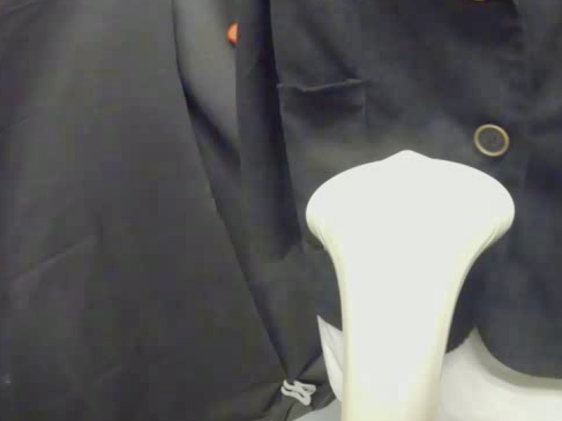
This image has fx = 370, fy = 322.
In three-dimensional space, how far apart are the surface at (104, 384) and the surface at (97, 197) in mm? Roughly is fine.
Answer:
449 mm
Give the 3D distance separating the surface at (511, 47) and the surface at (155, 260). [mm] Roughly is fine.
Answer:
760 mm
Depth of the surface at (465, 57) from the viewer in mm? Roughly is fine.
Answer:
188 mm
